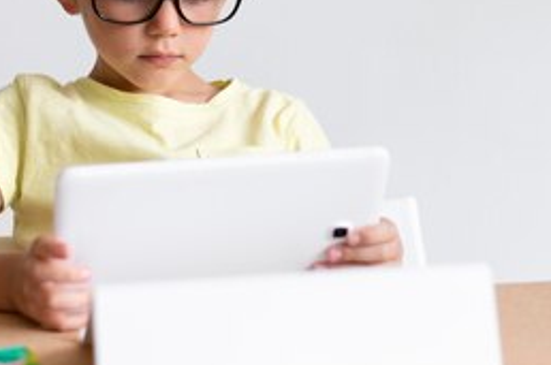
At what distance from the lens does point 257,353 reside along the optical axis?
85cm

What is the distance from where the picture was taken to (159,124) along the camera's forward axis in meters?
1.42

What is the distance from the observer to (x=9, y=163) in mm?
1388

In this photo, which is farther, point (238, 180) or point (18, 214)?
point (18, 214)

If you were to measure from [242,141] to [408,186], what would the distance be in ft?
2.24

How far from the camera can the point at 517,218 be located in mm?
2110

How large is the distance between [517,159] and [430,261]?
18cm

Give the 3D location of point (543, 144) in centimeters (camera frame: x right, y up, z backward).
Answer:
(37, 5, -209)

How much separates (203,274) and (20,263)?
150mm

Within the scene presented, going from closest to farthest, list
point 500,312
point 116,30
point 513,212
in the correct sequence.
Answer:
point 500,312 → point 116,30 → point 513,212

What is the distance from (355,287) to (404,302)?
0.03m

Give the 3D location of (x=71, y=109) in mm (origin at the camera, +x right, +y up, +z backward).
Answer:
(-186, 67, -1419)

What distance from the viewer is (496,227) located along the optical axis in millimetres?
2113

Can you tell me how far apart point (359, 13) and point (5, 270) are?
1038mm

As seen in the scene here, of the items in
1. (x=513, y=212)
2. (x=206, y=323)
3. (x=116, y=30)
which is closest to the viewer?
(x=206, y=323)

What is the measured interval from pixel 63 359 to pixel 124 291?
0.53 ft

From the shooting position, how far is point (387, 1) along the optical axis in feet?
6.71

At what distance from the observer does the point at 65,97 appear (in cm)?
143

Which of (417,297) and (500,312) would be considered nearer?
(417,297)

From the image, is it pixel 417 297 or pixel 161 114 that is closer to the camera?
pixel 417 297

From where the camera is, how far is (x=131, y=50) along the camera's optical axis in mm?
1333

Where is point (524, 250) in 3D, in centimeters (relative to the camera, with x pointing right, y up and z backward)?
(34, -9, -212)

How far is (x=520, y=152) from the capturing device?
6.87ft
